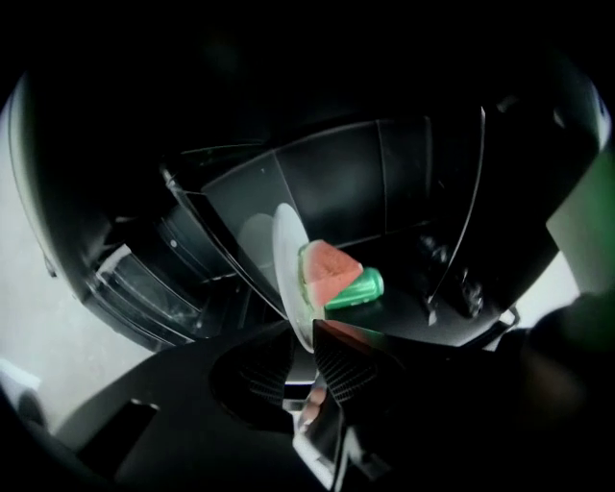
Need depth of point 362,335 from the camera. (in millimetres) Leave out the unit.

71

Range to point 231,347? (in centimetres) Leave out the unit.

5.5

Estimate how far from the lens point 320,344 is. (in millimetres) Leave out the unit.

95

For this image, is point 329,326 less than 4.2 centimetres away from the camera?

No.

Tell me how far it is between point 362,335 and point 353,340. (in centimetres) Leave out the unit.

0.8

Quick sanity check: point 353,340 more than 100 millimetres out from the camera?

No.

